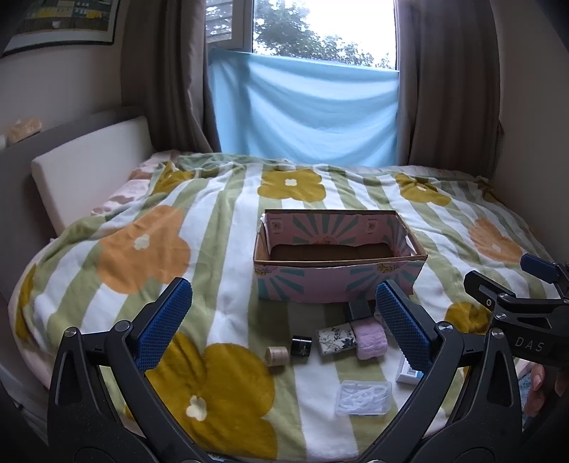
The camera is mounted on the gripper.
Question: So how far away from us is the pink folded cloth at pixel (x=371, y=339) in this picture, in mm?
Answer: 297 mm

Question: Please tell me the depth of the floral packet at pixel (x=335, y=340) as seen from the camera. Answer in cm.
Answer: 31.3 cm

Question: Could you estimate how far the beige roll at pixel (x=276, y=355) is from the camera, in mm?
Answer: 285 mm

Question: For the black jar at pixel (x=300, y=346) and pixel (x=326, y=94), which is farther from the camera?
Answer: pixel (x=326, y=94)

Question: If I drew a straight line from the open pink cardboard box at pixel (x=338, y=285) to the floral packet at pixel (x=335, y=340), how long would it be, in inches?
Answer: 3.9 in

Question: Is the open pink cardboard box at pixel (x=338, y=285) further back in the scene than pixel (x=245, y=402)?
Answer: yes

